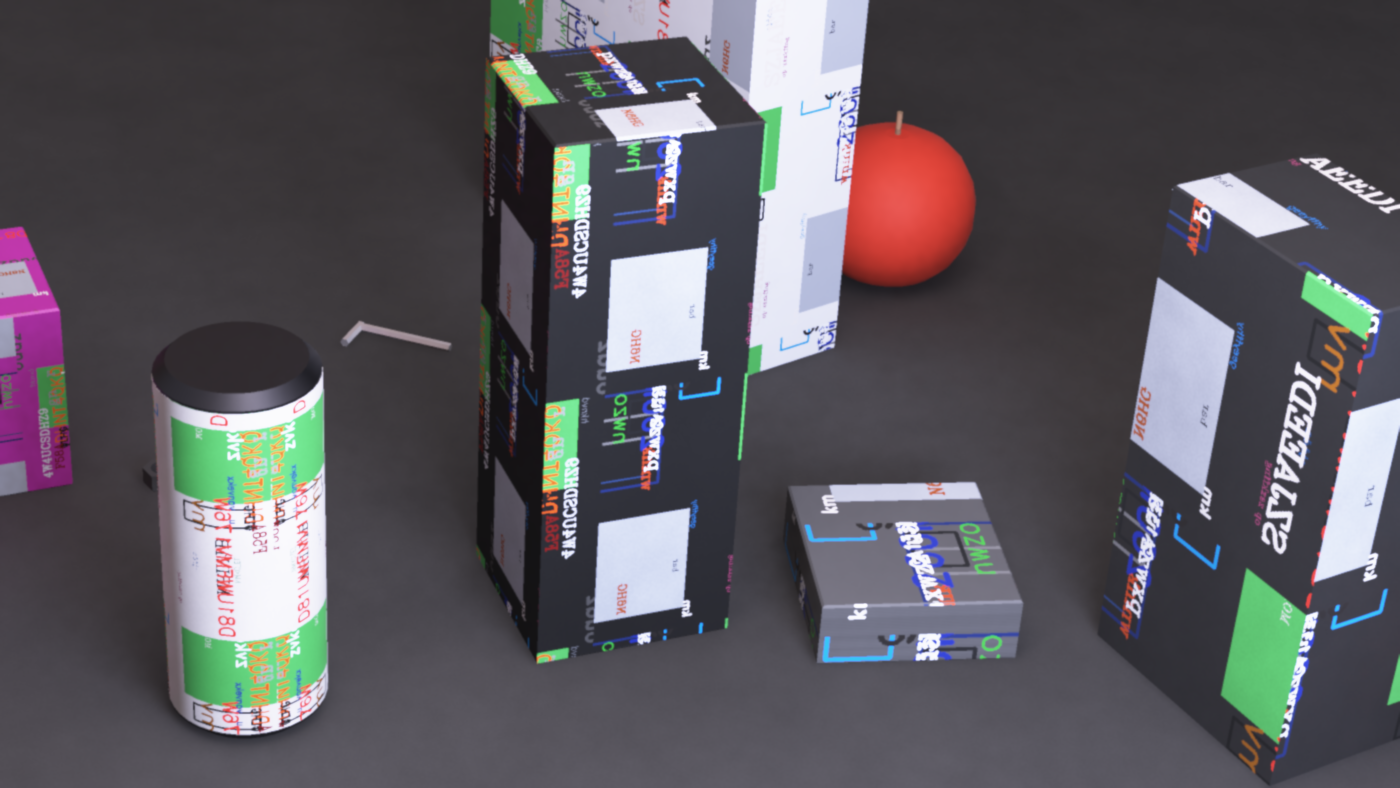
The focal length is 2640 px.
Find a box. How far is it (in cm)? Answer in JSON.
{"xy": [900, 573], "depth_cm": 94.0}
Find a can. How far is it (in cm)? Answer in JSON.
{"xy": [242, 526], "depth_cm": 83.1}
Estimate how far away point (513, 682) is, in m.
0.914
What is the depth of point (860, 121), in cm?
132.4
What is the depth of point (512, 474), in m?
0.917
